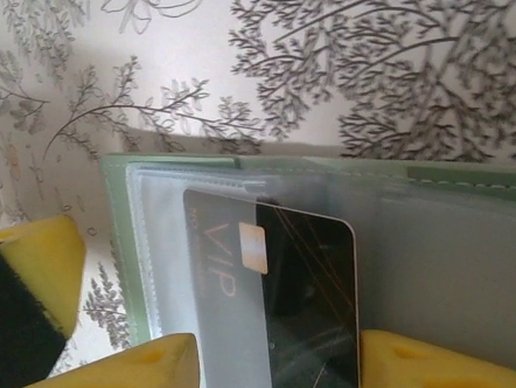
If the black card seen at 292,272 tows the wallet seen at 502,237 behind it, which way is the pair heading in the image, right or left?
left
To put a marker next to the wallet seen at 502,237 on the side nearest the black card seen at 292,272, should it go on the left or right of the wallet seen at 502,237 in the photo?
left
